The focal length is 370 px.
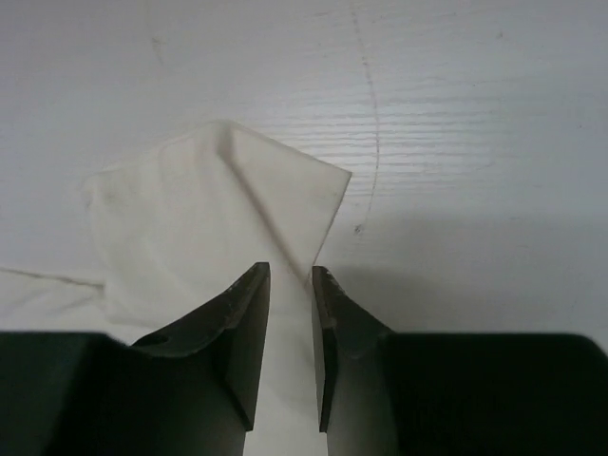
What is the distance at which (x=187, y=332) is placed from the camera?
79mm

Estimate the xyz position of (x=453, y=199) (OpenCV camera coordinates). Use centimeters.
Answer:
(7.3, -1.7, 18.2)

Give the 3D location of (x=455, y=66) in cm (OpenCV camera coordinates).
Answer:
(7.2, -8.0, 17.6)

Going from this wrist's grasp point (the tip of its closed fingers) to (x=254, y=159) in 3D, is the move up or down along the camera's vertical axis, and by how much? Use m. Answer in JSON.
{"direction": "up", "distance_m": 0.058}

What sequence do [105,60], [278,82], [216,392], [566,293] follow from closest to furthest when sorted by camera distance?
[216,392] → [566,293] → [278,82] → [105,60]

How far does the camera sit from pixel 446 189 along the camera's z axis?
0.182m

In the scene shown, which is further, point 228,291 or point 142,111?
point 142,111

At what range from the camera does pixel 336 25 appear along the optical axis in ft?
0.621

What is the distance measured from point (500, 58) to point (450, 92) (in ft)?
0.083

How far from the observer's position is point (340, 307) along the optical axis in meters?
0.098

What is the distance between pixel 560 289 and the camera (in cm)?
17.2

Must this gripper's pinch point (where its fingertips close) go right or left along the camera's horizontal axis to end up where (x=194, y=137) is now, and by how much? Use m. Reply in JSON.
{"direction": "left", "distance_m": 0.058}

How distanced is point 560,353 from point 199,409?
2.04 inches

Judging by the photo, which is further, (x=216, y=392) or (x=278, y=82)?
(x=278, y=82)

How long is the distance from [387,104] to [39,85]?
23.0 centimetres

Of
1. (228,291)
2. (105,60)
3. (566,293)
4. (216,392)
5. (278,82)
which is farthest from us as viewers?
(105,60)

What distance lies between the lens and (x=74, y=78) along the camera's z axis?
238 mm

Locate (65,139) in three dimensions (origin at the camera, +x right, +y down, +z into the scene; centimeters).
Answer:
(-15.9, -6.3, 24.5)

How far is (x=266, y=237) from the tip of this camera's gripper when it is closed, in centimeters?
6.5

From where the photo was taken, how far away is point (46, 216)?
0.255 metres

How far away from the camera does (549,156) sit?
16.8cm

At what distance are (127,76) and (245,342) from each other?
201mm

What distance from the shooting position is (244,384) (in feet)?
0.331

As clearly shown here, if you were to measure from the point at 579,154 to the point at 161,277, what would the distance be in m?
0.233

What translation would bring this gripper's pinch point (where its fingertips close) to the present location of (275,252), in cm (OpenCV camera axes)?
(-1.0, -0.6, 6.1)

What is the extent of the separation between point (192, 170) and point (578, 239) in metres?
0.203
